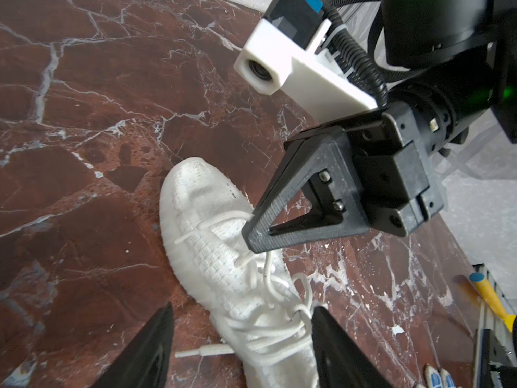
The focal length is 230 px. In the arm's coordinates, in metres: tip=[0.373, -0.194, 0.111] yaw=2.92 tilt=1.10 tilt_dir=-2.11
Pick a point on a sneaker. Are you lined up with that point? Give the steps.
Sneaker: at (239, 282)
Spot straight below the gripper: (167, 329)
Gap right in the image ≈ 0.036 m
Gap up in the image ≈ 0.027 m
Image right, in the arm's axes = (cos(yaw), sin(yaw)) = (cos(2.92), sin(2.92)) = (-0.976, 0.220)
Image up, in the arm's axes = (-sin(yaw), cos(yaw)) = (-0.220, -0.976)
Move = gap right × image right + gap up × image up = 0.036 × (-0.976, 0.220) + 0.027 × (-0.220, -0.976) = (-0.041, -0.018) m
Target = tip + move = (0.373, -0.194) + (-0.041, -0.018) = (0.332, -0.212) m
Distance to move = √((-0.041)² + (-0.018)²) = 0.045 m
Lined up (within 0.02 m)? 0.045 ≥ 0.02, so no
